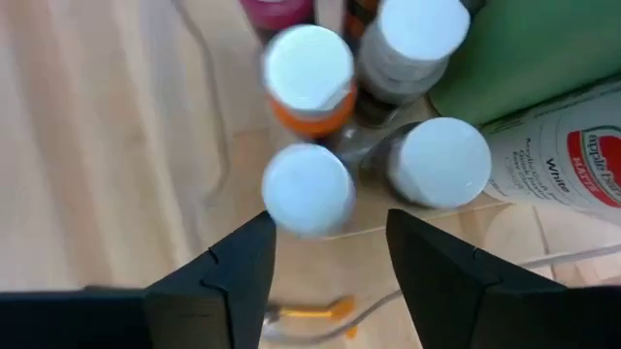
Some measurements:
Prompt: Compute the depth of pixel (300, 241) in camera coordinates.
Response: Close to 0.197m.

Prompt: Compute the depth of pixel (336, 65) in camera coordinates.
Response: Close to 0.096m.

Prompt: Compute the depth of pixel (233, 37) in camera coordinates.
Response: Close to 0.204m.

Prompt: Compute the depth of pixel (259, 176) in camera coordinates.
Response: Close to 0.200m.

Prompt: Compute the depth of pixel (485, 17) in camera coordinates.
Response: Close to 0.124m.

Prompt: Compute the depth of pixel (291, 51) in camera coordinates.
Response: Close to 0.096m.

